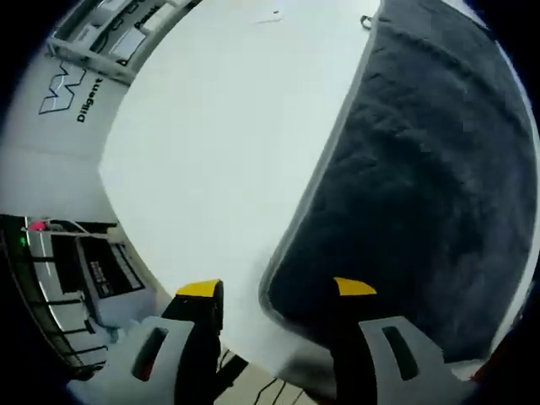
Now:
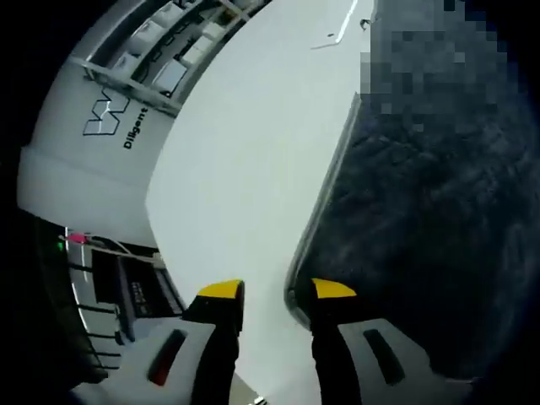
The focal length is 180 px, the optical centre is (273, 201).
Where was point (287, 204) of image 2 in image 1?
[219, 138]
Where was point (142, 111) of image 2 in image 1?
[96, 82]
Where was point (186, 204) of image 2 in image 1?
[138, 157]
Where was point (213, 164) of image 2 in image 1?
[163, 117]
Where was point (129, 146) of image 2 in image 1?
[82, 119]
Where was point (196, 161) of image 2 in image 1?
[148, 118]
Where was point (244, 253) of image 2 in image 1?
[185, 184]
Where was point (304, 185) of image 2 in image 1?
[232, 123]
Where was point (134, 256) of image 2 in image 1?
[90, 235]
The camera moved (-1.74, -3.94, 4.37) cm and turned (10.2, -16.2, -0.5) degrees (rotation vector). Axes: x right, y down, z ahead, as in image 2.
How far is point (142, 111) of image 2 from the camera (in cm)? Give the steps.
In image 1: (96, 82)
Lens distortion: too large to triangulate
Depth ≈ 151.9 cm
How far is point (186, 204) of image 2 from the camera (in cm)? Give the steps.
In image 1: (138, 157)
Lens distortion: too large to triangulate
Depth ≈ 30.5 cm
